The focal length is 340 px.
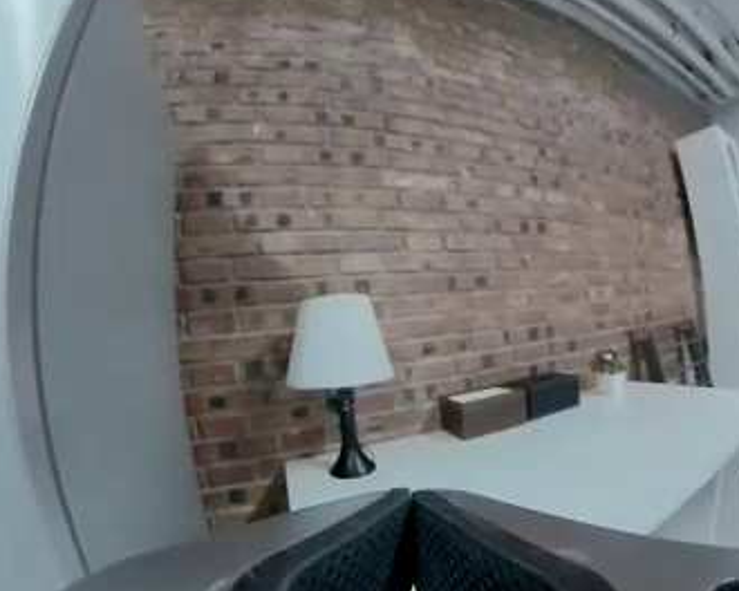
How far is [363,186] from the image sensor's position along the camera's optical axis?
0.841m

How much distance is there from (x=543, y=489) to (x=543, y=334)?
602 mm

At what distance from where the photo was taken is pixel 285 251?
2.529 ft

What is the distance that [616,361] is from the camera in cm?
85.6

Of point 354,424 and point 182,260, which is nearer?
point 354,424

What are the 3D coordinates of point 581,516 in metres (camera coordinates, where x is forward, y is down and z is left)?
(0.350, 0.298, -0.286)

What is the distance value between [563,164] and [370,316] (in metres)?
0.955

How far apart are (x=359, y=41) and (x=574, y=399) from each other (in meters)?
1.200

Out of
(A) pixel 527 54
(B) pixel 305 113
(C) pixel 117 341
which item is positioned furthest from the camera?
(A) pixel 527 54

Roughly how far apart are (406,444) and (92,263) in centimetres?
69.4

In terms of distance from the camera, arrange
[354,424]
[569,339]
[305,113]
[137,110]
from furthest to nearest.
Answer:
[569,339]
[305,113]
[354,424]
[137,110]

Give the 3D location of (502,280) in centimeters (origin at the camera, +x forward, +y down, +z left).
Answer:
(92.8, -4.6, -38.2)

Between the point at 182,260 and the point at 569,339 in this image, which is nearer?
the point at 182,260

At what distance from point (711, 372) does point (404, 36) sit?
6.481 ft

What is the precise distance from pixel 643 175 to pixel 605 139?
28.3 centimetres

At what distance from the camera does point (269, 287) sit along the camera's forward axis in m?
0.751

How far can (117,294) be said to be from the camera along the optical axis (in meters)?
0.346

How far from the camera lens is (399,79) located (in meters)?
0.906

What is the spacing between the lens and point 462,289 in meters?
0.888

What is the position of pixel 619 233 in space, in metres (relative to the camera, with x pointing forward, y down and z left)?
(1.116, -0.261, -0.962)

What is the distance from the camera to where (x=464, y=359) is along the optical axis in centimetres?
86.5

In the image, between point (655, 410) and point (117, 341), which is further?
point (655, 410)

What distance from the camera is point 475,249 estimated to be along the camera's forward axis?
91.4 centimetres
